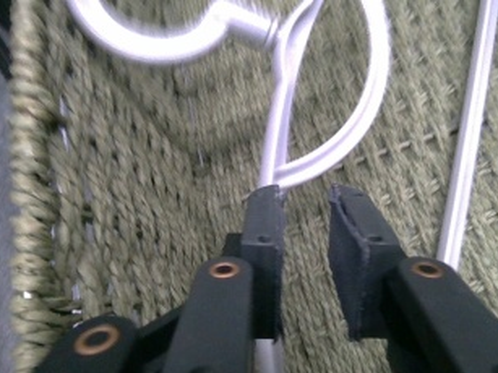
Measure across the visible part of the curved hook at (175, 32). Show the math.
Actual span: about 6.9 cm
Endpoints: (86, 32), (274, 32)
Apparent span = 274 - 86 = 188 px
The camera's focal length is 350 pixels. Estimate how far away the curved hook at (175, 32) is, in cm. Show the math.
Depth = focal length * actual span / apparent span = 350 * 6.9 / 188 = 12.8 cm
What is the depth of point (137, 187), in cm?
12.5
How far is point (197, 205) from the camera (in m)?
0.19
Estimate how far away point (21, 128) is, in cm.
8.3
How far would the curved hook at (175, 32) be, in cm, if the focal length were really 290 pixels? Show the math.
Depth = focal length * actual span / apparent span = 290 * 6.9 / 188 = 10.6 cm
